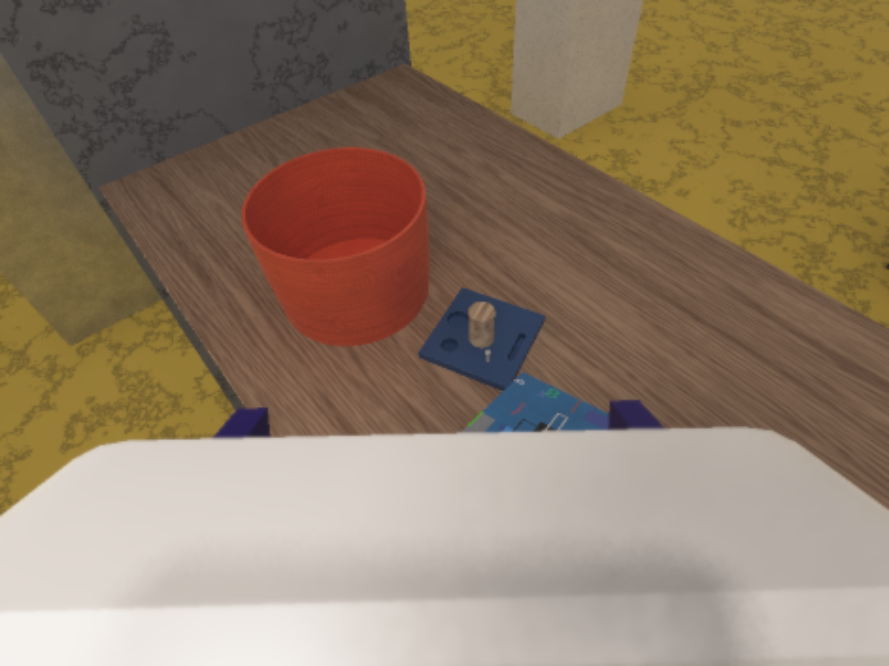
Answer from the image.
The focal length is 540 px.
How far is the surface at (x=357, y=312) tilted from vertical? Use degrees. 3
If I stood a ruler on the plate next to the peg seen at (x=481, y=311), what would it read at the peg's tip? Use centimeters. 3.9
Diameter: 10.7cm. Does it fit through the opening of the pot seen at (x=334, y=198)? Yes.
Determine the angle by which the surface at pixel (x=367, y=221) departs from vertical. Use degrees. 4
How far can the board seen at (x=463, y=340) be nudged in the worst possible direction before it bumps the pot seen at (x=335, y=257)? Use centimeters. 2.7
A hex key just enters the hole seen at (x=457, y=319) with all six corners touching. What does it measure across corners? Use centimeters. 2.2
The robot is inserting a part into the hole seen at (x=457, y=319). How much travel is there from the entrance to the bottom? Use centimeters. 0.7
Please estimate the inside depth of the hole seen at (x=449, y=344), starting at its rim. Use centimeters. 0.8
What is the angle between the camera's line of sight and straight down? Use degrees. 39
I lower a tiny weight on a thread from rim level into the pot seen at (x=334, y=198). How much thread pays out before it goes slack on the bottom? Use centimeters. 11.6
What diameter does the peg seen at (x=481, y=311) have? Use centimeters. 2.5
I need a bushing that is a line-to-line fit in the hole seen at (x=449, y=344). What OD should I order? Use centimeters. 1.7
